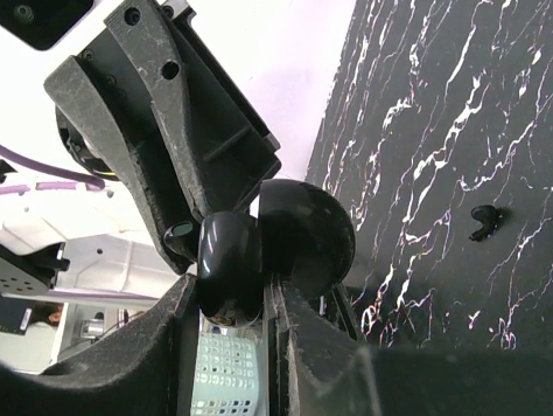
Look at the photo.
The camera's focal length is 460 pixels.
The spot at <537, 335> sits 28 cm from the camera.
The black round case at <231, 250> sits 12 cm from the camera.
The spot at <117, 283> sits 51 cm from the camera.
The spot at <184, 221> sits 17 cm from the camera.
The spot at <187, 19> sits 22 cm from the camera.
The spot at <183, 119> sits 18 cm from the camera.
